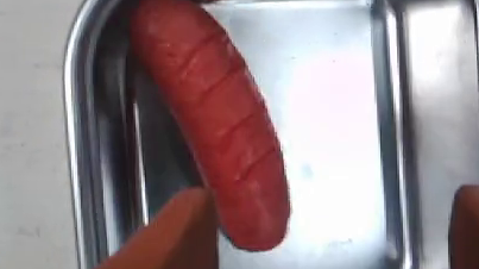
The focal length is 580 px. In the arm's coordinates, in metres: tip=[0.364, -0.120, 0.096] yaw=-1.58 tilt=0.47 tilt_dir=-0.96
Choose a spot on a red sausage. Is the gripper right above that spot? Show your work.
Red sausage: at (190, 56)
Going straight down, the gripper lands at: (253, 164)
Gap right in the image ≈ -0.016 m
Gap up in the image ≈ 0.033 m
Image right, in the arm's axes = (cos(yaw), sin(yaw)) = (cos(-1.58), sin(-1.58)) = (-0.009, -1.000)
Image up, in the arm's axes = (-sin(yaw), cos(yaw)) = (1.000, -0.009)
Move = gap right * image right + gap up * image up = -0.016 * (-0.009, -1.000) + 0.033 * (1.000, -0.009) = (0.033, 0.016) m
New position = tip + move = (0.364, -0.120) + (0.033, 0.016) = (0.397, -0.104) m
Distance to move = sqrt(0.033^2 + 0.016^2) = 0.037 m
Lined up (within 0.02 m)? 0.037 >= 0.02, so no
